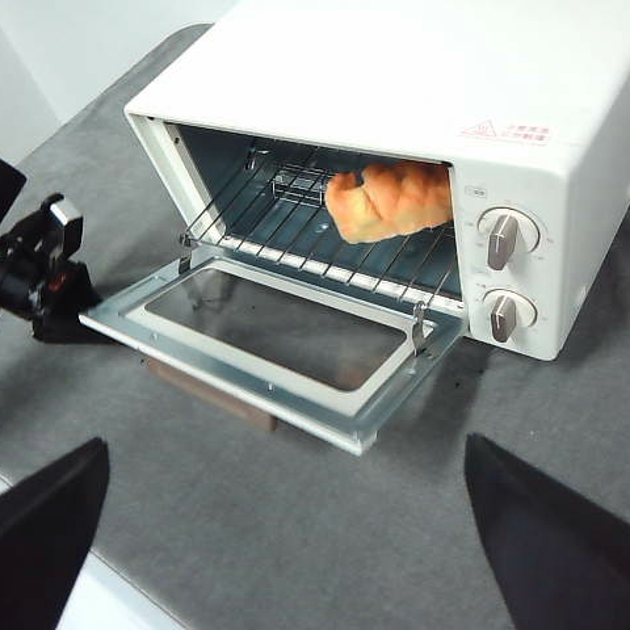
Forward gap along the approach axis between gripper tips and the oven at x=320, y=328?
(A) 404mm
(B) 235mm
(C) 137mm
A
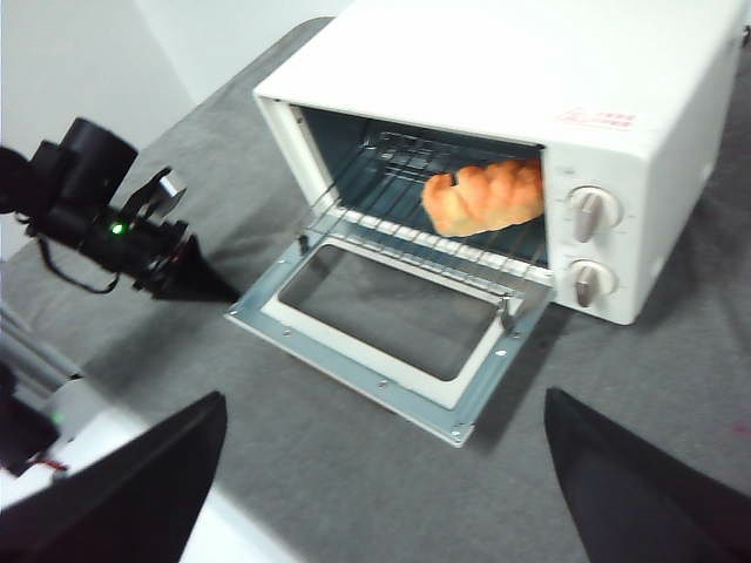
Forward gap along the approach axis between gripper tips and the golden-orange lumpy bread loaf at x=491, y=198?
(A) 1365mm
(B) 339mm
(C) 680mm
B
